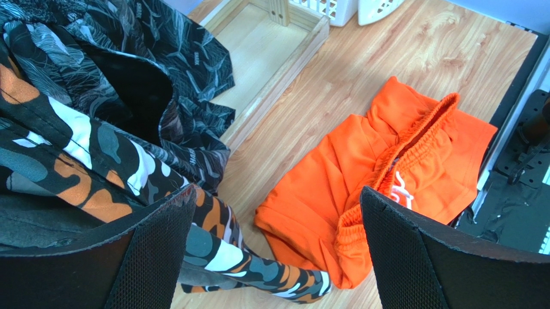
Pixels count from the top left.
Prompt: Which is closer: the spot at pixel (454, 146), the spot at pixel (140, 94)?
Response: spot at pixel (140, 94)

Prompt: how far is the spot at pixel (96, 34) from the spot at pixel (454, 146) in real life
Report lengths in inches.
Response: 21.7

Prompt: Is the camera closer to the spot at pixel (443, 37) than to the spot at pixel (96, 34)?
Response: No

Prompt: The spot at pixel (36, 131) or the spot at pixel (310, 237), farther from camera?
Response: spot at pixel (310, 237)

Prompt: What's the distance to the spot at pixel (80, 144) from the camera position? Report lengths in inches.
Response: 5.7

